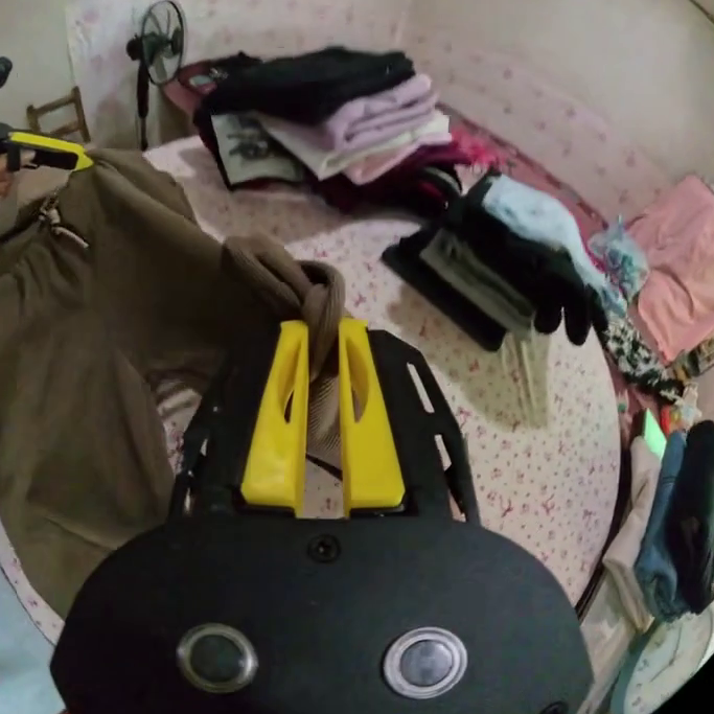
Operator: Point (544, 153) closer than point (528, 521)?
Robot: no
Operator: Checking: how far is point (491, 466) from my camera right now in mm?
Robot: 390
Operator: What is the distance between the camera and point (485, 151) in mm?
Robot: 1430
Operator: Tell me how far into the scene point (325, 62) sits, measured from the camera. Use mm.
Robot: 345
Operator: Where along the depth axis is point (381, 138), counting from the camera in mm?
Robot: 418
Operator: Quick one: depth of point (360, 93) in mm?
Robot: 349
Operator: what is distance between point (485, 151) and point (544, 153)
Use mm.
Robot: 767
